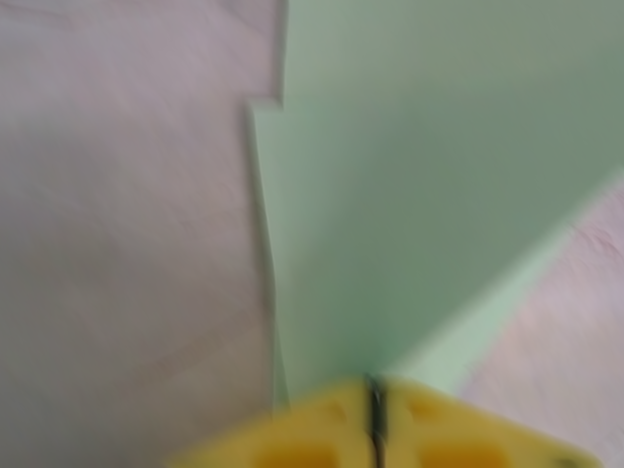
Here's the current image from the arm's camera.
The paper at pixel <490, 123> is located 6.3 centimeters from the end effector's fingertips.
